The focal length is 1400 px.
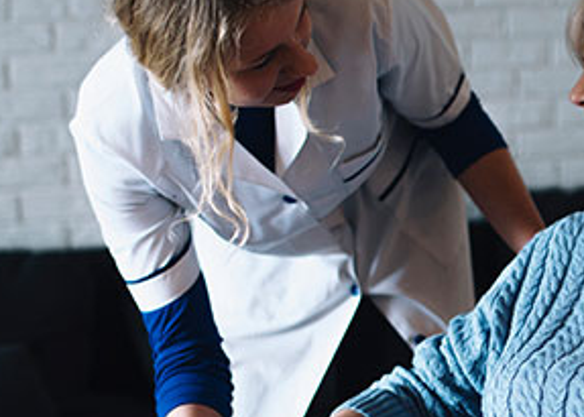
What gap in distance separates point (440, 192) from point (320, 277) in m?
0.23

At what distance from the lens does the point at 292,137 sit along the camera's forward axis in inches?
70.5

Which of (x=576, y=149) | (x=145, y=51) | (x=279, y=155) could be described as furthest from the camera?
(x=576, y=149)

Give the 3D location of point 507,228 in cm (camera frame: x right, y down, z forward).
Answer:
(30, 3, 191)

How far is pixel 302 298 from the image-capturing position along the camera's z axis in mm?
1909

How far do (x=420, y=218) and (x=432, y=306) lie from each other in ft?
0.41

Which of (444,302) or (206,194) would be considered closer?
(206,194)

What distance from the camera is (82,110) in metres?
1.77

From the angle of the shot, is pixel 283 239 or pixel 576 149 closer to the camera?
pixel 283 239

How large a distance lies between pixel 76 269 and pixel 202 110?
5.45 ft

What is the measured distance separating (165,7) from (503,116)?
208 cm

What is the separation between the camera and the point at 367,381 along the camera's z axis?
195cm

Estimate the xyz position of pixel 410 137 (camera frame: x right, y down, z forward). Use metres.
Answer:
(0.17, -0.10, 1.96)

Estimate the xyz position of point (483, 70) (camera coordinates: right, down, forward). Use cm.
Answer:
(47, -34, 342)

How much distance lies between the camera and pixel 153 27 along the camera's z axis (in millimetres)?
1490

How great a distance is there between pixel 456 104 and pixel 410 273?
0.24m

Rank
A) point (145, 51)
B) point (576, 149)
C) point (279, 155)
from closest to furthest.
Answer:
point (145, 51) → point (279, 155) → point (576, 149)

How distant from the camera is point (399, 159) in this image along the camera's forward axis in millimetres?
1956

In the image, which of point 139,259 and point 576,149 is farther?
point 576,149

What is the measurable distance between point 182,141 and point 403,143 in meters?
0.39

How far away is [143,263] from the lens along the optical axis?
5.78 ft

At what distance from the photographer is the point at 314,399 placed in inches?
73.3

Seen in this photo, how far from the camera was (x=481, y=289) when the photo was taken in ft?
10.4
